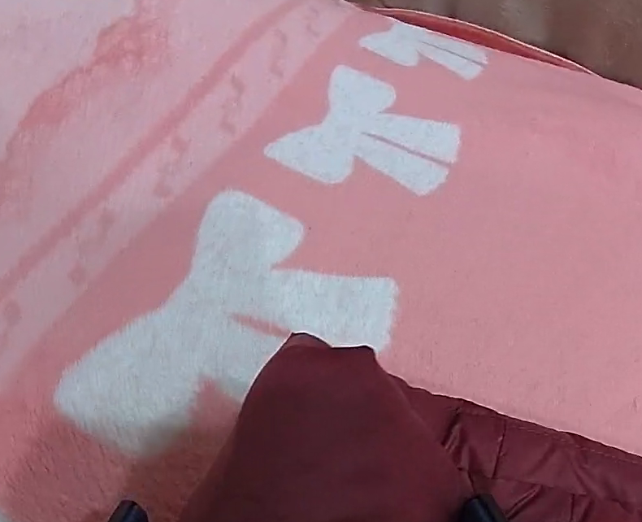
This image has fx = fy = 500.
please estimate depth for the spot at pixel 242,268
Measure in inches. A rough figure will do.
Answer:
7 inches
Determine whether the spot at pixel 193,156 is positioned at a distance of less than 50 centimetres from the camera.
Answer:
yes
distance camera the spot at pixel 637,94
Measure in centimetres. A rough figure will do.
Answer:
40 centimetres
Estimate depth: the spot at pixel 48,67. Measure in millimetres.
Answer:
247 millimetres
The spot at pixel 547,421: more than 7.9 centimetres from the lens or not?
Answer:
yes
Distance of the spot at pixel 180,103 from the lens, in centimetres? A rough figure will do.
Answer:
26 centimetres
